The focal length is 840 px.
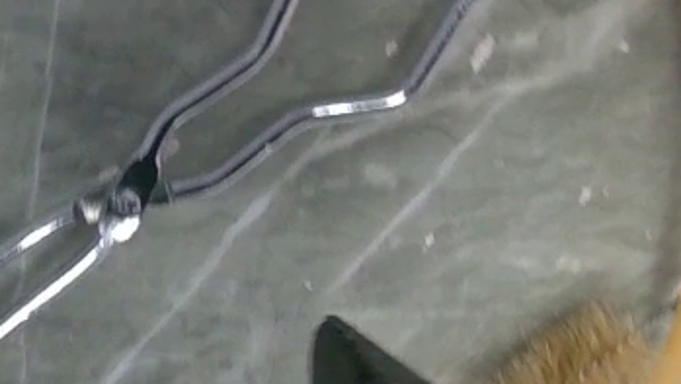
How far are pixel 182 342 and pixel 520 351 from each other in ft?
0.295

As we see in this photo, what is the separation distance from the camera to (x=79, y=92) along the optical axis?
156 mm

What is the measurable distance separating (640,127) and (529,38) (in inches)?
1.54

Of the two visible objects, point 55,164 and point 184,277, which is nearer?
point 55,164

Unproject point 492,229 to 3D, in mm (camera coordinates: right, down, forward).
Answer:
(34, 9, 207)

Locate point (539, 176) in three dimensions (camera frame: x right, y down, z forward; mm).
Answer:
(43, -3, 204)

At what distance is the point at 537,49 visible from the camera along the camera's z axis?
187mm

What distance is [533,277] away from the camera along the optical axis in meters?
0.219

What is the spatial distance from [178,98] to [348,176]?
0.139 feet

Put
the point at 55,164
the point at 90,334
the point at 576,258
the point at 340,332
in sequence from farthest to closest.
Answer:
the point at 576,258 → the point at 90,334 → the point at 55,164 → the point at 340,332

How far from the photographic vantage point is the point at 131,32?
154mm

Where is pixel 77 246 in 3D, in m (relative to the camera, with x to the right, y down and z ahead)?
(-0.056, 0.012, 0.173)

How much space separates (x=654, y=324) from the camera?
0.791 ft

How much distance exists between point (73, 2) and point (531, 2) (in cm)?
9.1

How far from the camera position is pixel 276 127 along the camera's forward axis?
17.5cm

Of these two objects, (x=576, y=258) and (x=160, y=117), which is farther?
(x=576, y=258)

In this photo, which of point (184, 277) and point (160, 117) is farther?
point (184, 277)

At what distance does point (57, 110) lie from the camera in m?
0.157

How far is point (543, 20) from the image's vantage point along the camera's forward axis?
0.184m

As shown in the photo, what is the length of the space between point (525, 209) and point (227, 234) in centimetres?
7.0

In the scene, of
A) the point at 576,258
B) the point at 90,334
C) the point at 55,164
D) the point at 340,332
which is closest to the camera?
the point at 340,332

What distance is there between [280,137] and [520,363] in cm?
9.9

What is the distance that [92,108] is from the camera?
0.522ft
